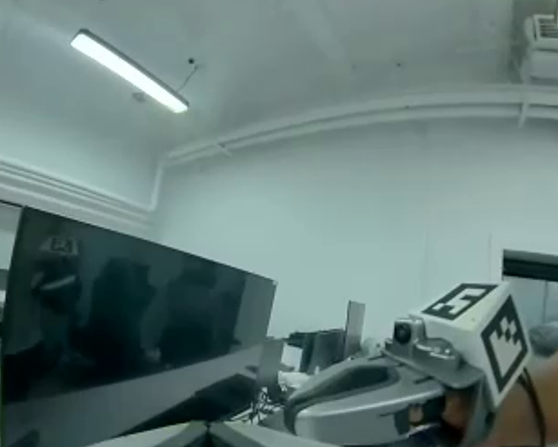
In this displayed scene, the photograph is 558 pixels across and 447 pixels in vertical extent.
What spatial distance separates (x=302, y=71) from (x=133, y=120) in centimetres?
226.3

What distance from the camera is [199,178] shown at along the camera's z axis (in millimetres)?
3607

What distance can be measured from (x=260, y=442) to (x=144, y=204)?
12.882 ft

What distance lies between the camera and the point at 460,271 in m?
2.135

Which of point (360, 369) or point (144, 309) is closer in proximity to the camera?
point (360, 369)

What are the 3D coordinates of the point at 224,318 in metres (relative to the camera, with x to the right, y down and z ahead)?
(-0.104, 0.188, 0.512)

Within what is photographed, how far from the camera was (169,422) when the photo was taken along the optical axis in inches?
14.34

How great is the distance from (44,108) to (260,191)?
2689 millimetres

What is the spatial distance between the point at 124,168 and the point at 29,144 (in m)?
1.244

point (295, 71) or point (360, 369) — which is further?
point (295, 71)

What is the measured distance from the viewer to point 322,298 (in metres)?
2.499

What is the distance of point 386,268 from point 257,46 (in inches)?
92.26

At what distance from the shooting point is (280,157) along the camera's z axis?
3.168m

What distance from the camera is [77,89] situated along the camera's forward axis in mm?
2720

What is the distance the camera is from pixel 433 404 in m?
0.159

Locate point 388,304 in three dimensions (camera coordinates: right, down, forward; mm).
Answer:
(942, 643, 2271)

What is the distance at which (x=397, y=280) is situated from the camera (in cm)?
230.8

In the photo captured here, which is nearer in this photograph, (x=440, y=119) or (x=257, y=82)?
(x=440, y=119)

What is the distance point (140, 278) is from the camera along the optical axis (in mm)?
326

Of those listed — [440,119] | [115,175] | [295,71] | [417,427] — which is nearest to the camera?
[417,427]

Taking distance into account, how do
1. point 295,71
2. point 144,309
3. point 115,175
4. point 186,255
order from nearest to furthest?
point 144,309 → point 186,255 → point 295,71 → point 115,175

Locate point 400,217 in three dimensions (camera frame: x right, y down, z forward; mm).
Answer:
(1069, -80, 2469)

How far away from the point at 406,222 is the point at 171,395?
2451mm
